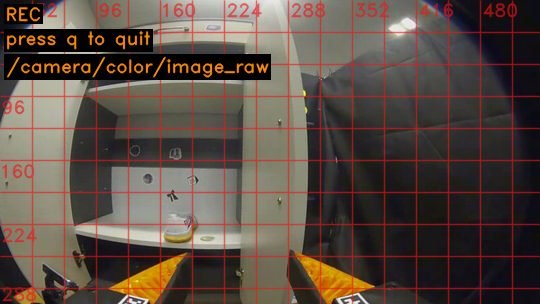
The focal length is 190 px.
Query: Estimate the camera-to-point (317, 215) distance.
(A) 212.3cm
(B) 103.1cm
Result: B
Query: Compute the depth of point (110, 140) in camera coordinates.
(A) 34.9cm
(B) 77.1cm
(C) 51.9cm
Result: C
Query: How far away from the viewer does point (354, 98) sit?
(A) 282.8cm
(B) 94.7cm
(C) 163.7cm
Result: B
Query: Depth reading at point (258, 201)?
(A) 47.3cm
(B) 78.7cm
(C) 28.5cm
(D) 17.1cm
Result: C
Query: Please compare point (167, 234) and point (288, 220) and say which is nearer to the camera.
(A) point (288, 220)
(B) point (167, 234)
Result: A
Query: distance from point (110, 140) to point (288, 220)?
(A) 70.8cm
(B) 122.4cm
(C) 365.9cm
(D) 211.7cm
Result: A
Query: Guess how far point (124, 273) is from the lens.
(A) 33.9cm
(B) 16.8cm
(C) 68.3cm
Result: A
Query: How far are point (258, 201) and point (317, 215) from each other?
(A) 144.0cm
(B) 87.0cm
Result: B
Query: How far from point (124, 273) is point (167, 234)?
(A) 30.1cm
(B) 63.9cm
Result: A
